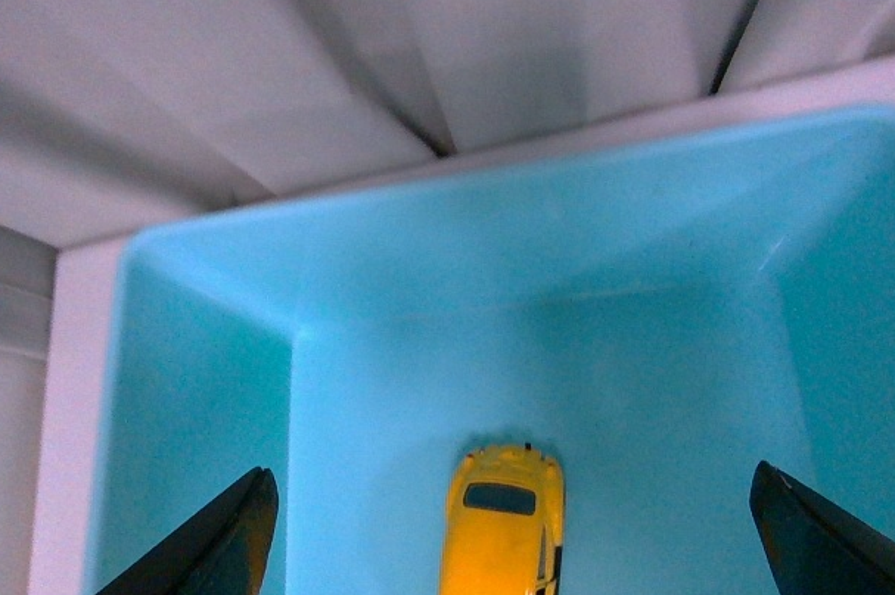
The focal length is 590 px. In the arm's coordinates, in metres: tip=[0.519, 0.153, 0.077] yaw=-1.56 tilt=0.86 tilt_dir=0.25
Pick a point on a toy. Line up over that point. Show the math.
Toy: at (497, 591)
Where the gripper would land: (555, 506)
Offset right in the image: about -0.019 m
Offset up in the image: about -0.030 m
Image right, in the arm's axes = (cos(yaw), sin(yaw)) = (cos(-1.56), sin(-1.56)) = (0.011, -1.000)
Image up, in the arm's axes = (-sin(yaw), cos(yaw)) = (1.000, 0.011)
Move = offset right * image right + offset up * image up = -0.019 * (0.011, -1.000) + (-0.030) * (1.000, 0.011) = (-0.030, 0.019) m
Target = tip + move = (0.519, 0.153) + (-0.030, 0.019) = (0.489, 0.172) m
Distance to move = sqrt((-0.030)^2 + 0.019^2) = 0.036 m
Lined up to begin with (within 0.02 m)? 0.036 >= 0.02, so no
